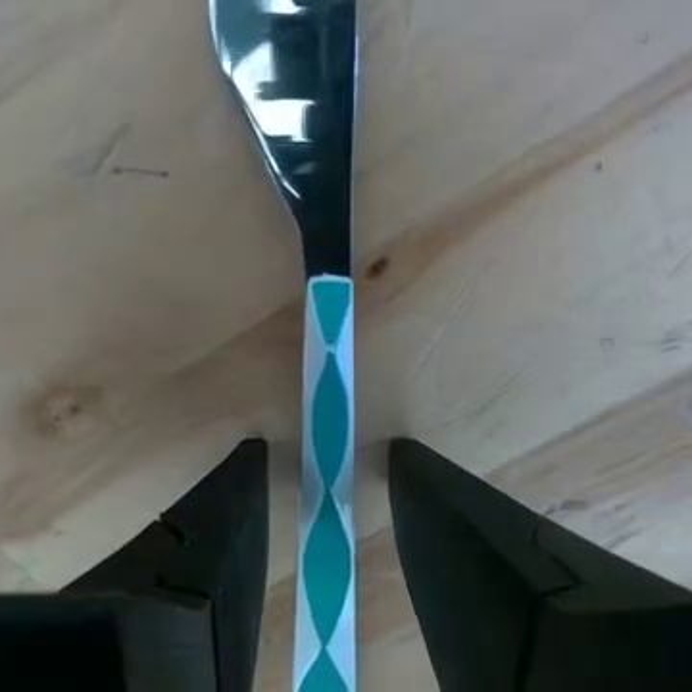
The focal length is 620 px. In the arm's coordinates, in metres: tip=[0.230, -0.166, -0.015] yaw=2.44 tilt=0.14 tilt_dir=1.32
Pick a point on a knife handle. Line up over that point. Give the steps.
Knife handle: pixel (327, 479)
Spot straight below the gripper: (323, 461)
Offset right in the picture ~ -0.001 m
Offset up in the picture ~ 0.002 m
Picture right, in the arm's axes = (cos(yaw), sin(yaw)) = (cos(2.44), sin(2.44)) = (-0.764, 0.645)
Picture up, in the arm's axes = (-sin(yaw), cos(yaw)) = (-0.645, -0.764)
Move = offset right * picture right + offset up * picture up = -0.001 * (-0.764, 0.645) + 0.002 * (-0.645, -0.764) = (-0.001, -0.002) m
Target = tip + move = (0.230, -0.166) + (-0.001, -0.002) = (0.229, -0.168) m
Distance to move = sqrt((-0.001)**2 + (-0.002)**2) = 0.002 m
Lined up to begin with (within 0.02 m)? 0.002 < 0.02, so yes
